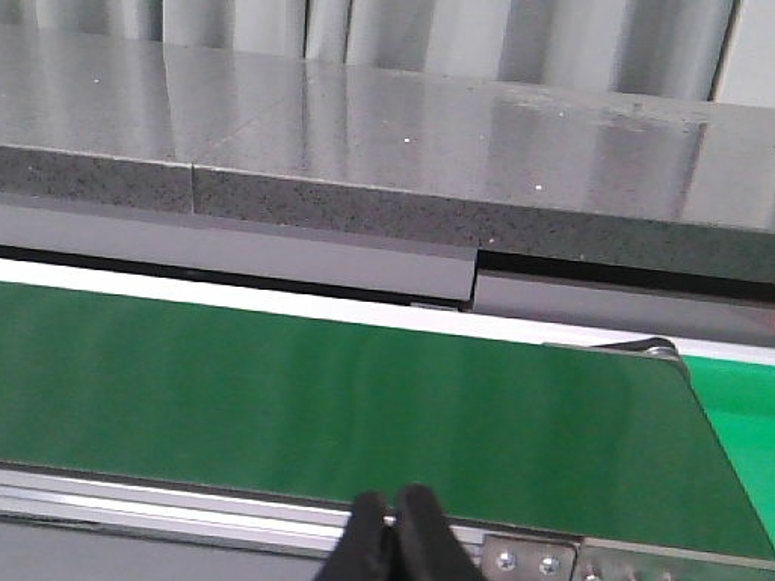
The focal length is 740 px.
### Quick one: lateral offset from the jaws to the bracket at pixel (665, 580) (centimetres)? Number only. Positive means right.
+9.6

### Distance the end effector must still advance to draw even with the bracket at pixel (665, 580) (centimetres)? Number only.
12.6

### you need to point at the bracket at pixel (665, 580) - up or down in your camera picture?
down

